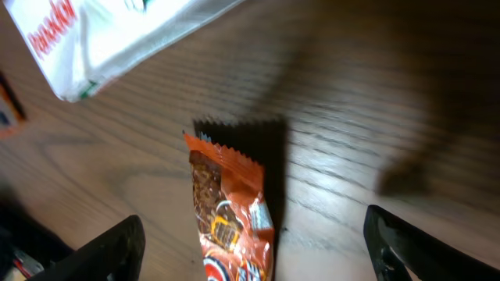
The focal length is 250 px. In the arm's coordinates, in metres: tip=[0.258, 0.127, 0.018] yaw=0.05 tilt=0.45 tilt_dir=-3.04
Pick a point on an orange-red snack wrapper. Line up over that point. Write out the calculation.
Orange-red snack wrapper: at (233, 219)
Going straight down, the gripper lands at: (268, 199)
Gap right in the image ≈ -0.016 m
Gap up in the image ≈ -0.014 m
Image right, in the arm's axes = (cos(yaw), sin(yaw)) = (cos(0.05), sin(0.05)) = (0.999, 0.050)
Image up, in the arm's axes = (-sin(yaw), cos(yaw)) = (-0.050, 0.999)
Move = gap right * image right + gap up * image up = -0.016 * (0.999, 0.050) + (-0.014) * (-0.050, 0.999) = (-0.015, -0.015) m
New position = tip + move = (0.258, 0.127) + (-0.015, -0.015) = (0.243, 0.112) m
Length of the move = sqrt((-0.015)^2 + (-0.015)^2) = 0.021 m
Lined up already (within 0.02 m)? 0.021 >= 0.02, so no
